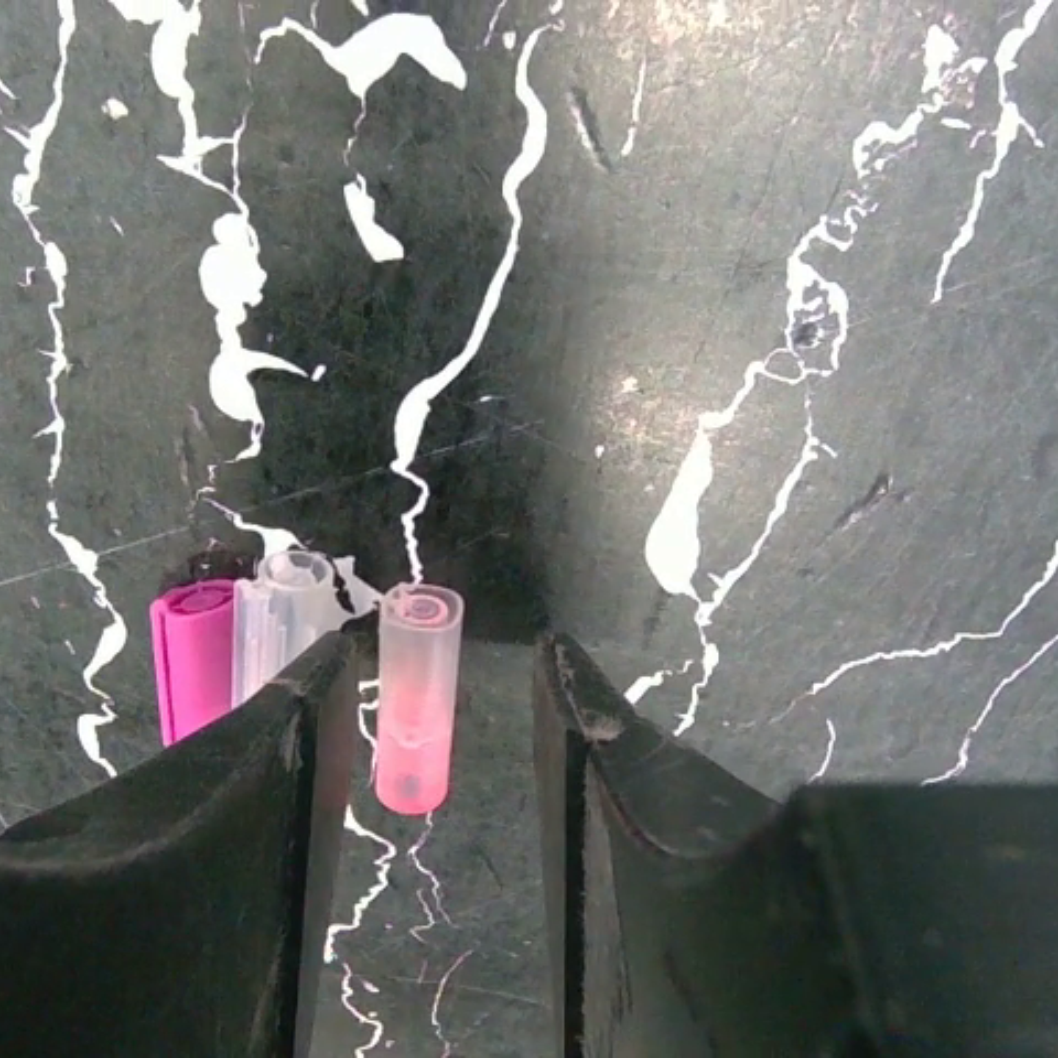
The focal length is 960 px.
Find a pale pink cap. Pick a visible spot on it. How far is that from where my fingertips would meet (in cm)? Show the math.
Where the fingertips would meet: pixel (440, 652), depth ≈ 14.9 cm
Pale pink cap: pixel (417, 695), depth ≈ 15.2 cm
Ahead = object depth - fingertip depth = 15.2 - 14.9 = 0.3 cm
Right of the fingertips ≈ -0.4 cm
Down from the fingertips ≈ 0.7 cm
Total distance = √(ahead² + right² + down²) = √(0.3² + (-0.4)² + 0.7²) = 0.9 cm
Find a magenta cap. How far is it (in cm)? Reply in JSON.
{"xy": [195, 662], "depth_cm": 14.3}
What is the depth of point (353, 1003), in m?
0.202
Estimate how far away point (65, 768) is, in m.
0.167
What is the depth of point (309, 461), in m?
0.140
